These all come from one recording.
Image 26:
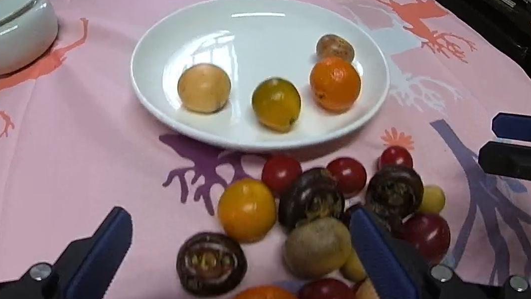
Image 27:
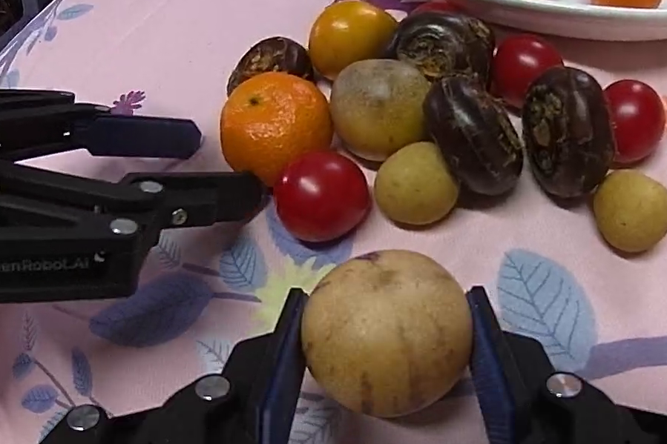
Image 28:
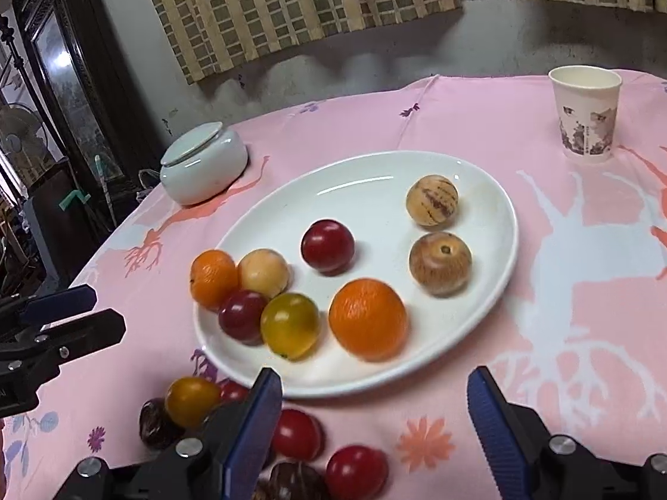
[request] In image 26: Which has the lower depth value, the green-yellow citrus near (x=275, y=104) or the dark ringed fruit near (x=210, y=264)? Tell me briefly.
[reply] Closer: the dark ringed fruit
